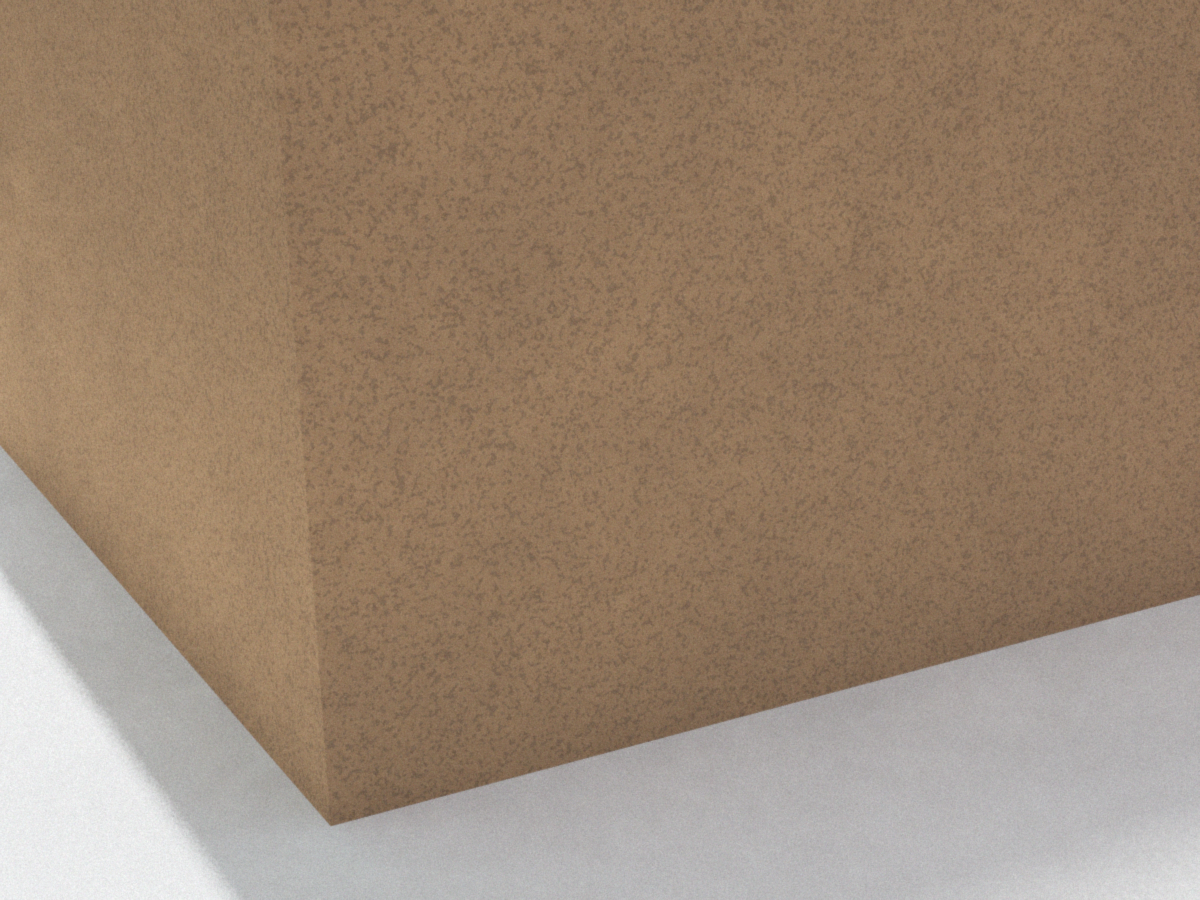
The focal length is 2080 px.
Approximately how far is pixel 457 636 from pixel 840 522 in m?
0.124

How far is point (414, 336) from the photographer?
20.83 inches

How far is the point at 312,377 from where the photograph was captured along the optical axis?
0.519 m

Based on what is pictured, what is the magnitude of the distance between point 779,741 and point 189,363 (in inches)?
7.96

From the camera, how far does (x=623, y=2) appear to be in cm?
53.2

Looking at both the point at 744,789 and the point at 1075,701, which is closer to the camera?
the point at 744,789

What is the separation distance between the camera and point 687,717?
1.981 ft

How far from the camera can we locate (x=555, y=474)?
0.560m

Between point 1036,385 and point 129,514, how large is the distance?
300 mm

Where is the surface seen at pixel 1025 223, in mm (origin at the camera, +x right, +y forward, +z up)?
(126, 614, 67)

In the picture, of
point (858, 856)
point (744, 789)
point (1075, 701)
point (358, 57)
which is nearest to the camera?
point (358, 57)

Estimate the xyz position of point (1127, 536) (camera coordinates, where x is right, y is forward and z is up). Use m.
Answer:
(0.170, 0.669, -0.028)

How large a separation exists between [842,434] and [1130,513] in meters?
0.121

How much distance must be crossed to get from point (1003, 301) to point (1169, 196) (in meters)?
0.068

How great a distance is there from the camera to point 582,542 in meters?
0.570

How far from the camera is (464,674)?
0.564 meters

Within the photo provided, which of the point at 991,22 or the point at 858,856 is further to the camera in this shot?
the point at 991,22

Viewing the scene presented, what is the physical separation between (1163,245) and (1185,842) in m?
0.197

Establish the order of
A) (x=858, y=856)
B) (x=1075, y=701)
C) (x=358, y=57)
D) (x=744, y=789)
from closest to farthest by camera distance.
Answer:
(x=358, y=57)
(x=858, y=856)
(x=744, y=789)
(x=1075, y=701)

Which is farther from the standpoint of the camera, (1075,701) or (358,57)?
(1075,701)

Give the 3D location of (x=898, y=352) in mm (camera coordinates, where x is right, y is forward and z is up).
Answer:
(87, 605, 28)

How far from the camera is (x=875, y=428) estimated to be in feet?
1.996

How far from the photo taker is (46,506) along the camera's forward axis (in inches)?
31.67
